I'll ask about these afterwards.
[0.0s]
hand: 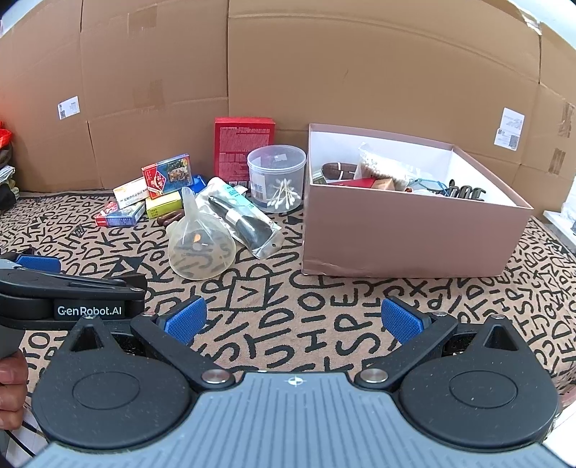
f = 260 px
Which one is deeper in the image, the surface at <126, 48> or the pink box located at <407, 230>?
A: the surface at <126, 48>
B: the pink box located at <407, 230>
A

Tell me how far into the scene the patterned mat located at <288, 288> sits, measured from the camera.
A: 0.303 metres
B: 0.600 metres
A

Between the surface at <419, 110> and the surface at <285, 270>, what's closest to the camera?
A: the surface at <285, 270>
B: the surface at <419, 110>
A

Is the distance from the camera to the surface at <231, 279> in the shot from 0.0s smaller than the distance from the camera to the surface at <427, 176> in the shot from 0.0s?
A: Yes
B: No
A

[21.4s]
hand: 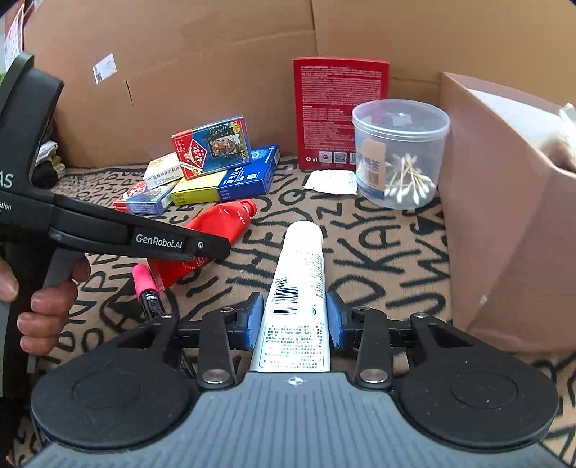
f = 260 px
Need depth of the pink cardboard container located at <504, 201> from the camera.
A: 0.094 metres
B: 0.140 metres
A

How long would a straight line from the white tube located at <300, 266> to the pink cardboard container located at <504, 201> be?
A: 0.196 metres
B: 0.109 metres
B

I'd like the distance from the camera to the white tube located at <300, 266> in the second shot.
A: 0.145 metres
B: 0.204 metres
A

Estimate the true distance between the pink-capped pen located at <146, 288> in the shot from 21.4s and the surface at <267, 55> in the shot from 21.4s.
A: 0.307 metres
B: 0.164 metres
A

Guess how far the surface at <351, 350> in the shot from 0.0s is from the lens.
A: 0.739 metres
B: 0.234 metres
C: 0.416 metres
B

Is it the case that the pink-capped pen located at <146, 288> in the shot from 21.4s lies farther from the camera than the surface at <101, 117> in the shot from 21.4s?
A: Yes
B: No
B

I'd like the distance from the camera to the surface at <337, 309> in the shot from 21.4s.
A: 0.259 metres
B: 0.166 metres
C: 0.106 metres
C

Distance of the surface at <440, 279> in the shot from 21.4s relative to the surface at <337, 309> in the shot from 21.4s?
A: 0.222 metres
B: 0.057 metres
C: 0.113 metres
C

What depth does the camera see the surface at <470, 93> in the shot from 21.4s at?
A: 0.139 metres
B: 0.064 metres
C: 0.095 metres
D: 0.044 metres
A

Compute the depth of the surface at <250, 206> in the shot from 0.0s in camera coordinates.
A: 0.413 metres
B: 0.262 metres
A

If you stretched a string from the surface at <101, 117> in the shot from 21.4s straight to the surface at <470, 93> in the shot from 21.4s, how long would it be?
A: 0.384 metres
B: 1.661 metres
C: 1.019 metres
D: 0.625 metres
D

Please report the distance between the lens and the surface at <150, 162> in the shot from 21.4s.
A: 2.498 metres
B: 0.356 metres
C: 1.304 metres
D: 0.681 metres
B

